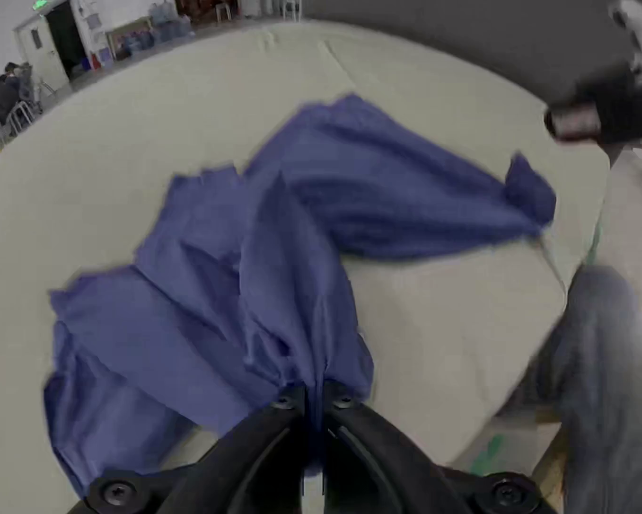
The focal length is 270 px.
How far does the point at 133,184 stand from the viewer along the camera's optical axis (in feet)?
0.93

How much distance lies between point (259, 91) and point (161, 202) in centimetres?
29.7

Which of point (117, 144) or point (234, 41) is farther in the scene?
point (234, 41)

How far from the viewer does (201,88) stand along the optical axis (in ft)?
1.50

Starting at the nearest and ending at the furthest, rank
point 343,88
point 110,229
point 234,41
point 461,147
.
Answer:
point 110,229 < point 461,147 < point 343,88 < point 234,41

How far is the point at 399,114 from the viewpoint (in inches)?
14.64

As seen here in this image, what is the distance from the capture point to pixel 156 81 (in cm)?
53.5

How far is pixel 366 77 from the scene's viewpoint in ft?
1.53

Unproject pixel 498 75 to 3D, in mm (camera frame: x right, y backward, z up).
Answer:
(544, -585, 553)

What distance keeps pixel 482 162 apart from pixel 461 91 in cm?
29.4

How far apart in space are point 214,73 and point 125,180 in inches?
15.99

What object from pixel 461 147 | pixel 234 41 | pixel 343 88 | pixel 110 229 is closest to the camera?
pixel 110 229

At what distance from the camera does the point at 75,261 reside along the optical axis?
217 mm

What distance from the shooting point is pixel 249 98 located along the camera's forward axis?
1.330ft

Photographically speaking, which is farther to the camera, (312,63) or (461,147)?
(312,63)

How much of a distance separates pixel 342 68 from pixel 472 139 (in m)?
0.33

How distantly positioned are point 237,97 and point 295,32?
667 mm

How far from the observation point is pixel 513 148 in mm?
346

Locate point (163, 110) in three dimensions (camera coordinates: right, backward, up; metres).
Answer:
(-0.293, -0.405, 0.280)

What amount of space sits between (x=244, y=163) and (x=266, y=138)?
0.06 m

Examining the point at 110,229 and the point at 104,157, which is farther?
the point at 104,157

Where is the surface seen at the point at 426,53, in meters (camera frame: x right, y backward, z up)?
(0.336, -0.650, 0.638)

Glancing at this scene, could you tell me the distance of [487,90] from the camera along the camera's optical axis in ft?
1.63
